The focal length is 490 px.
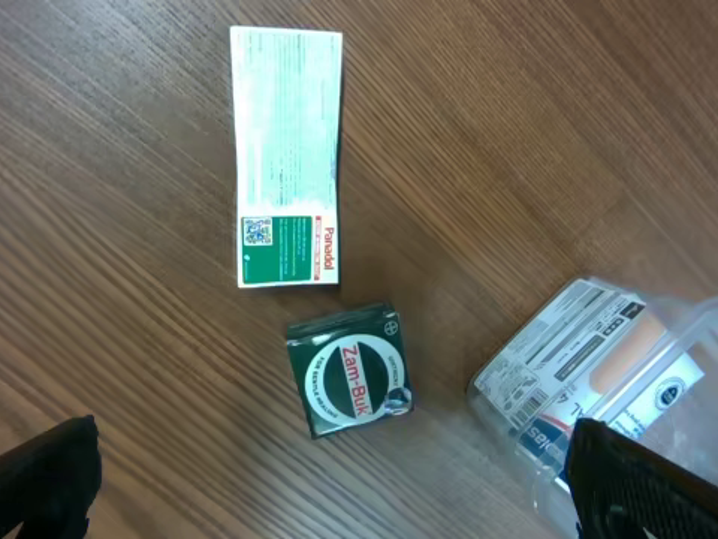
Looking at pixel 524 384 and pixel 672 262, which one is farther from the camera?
pixel 672 262

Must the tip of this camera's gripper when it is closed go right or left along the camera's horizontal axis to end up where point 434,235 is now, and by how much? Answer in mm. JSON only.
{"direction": "right", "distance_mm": 49}

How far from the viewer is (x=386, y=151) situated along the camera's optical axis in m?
0.266

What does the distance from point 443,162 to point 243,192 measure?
0.378 ft

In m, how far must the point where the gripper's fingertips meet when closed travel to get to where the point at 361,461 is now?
0.230

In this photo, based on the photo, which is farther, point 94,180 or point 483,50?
point 483,50

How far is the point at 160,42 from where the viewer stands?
0.230 metres

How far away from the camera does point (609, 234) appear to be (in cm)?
30.9

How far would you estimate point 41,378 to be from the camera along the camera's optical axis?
0.830ft

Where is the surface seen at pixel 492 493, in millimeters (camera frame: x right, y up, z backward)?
(92, -154, -336)

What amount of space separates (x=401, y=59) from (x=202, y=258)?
0.490 ft

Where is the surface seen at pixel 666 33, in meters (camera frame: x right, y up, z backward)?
(0.178, 0.137, -0.287)

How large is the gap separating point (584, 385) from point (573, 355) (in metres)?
0.021

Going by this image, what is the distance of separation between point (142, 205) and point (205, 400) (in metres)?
0.115

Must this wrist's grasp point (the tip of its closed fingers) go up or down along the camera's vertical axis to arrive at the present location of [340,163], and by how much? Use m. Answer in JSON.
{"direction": "up", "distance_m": 0.091}

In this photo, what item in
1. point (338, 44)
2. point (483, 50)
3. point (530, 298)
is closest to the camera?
point (338, 44)

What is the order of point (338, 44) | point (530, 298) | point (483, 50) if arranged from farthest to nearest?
point (530, 298) → point (483, 50) → point (338, 44)

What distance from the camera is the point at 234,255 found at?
0.855 feet

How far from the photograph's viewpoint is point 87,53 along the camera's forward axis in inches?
8.84

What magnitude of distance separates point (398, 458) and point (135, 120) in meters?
0.251

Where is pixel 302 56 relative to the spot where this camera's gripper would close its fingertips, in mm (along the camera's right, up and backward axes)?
(-20, 131, -124)

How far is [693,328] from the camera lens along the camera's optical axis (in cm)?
21.7

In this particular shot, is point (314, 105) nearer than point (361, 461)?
Yes

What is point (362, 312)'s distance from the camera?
0.272 metres

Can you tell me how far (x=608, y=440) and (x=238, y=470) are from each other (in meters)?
0.254

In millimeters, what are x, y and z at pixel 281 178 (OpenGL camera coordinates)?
(-37, 43, -229)

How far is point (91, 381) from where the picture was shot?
10.21 inches
